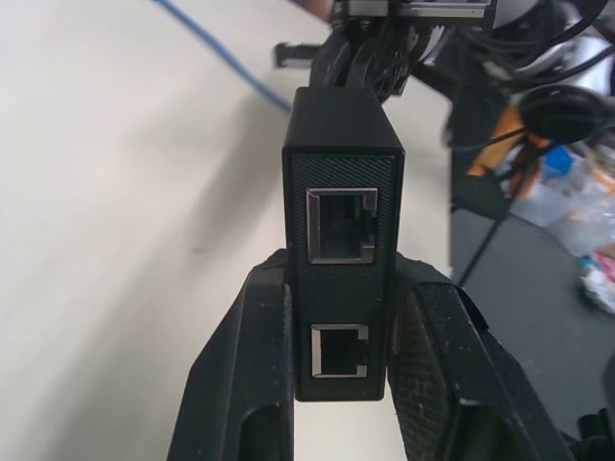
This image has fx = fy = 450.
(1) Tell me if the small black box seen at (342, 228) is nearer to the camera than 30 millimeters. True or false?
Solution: false
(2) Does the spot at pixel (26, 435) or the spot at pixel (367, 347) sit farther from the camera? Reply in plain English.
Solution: Of the spot at pixel (26, 435) and the spot at pixel (367, 347), the more distant from the viewpoint is the spot at pixel (26, 435).
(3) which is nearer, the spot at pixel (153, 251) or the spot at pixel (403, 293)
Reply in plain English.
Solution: Checking the spot at pixel (153, 251) against the spot at pixel (403, 293), the one with less depth is the spot at pixel (403, 293).
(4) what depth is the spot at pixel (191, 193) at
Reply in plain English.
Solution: The estimated depth of the spot at pixel (191, 193) from the camera is 262 millimeters.
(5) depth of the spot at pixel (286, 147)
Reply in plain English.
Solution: Seen from the camera, the spot at pixel (286, 147) lies at a depth of 76 millimeters.
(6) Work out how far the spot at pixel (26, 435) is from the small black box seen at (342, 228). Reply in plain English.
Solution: The actual distance between the spot at pixel (26, 435) and the small black box seen at (342, 228) is close to 140 millimeters.
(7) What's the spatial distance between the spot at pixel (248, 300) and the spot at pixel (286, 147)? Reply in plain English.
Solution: Straight-line distance, the spot at pixel (248, 300) to the spot at pixel (286, 147): 27 millimeters.
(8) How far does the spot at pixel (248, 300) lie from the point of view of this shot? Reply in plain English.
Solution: Seen from the camera, the spot at pixel (248, 300) lies at a depth of 73 millimeters.
